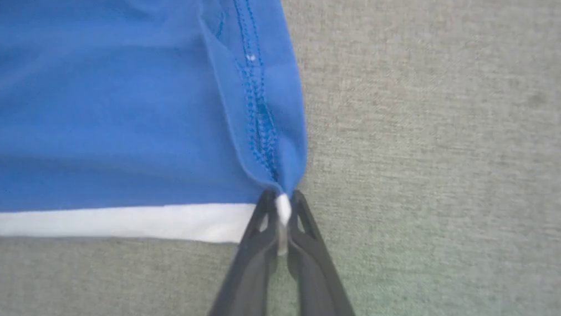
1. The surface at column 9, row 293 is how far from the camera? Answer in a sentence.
That's 0.104 m.
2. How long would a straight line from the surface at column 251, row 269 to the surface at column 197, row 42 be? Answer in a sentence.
It's about 0.093 m.
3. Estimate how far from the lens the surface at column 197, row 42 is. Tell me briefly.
Looks like 0.115 m.
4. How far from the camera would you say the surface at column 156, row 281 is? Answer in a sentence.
The camera is 0.104 m from the surface at column 156, row 281.
